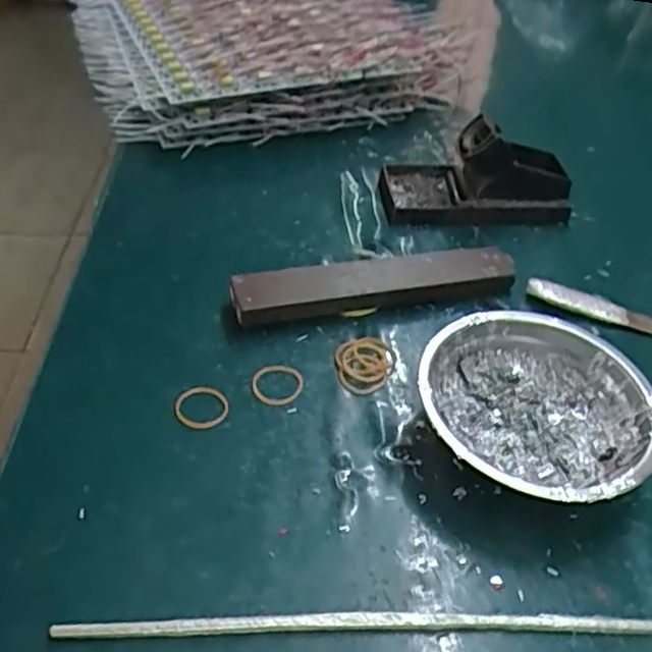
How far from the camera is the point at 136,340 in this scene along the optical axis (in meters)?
0.412

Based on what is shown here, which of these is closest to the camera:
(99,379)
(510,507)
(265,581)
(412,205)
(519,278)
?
(265,581)

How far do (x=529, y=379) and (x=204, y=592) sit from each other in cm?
22.5

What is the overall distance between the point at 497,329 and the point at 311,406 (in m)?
0.123

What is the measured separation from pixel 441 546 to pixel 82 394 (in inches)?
8.57

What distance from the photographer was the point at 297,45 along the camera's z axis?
61.9 cm

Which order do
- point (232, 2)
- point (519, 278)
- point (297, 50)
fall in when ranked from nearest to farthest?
1. point (519, 278)
2. point (297, 50)
3. point (232, 2)

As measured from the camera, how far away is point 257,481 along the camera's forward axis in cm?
35.5

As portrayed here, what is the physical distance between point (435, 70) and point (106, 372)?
451mm

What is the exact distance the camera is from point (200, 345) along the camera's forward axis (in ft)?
1.366

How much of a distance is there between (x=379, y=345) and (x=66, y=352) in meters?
0.194

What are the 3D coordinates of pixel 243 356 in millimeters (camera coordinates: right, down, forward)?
(-51, 19, 416)

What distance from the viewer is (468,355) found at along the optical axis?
401 millimetres

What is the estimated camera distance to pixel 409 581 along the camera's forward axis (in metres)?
0.318

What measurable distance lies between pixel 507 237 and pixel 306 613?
1.123ft

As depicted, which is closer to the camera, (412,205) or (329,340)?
(329,340)

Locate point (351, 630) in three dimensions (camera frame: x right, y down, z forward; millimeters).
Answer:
(12, 136, 297)

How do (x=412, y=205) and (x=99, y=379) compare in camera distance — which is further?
(x=412, y=205)

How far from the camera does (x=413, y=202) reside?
1.781 ft

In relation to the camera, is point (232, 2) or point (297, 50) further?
point (232, 2)

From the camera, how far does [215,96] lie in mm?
571

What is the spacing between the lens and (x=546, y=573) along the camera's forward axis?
326mm

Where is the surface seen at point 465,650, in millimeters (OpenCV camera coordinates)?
(62, 144, 296)
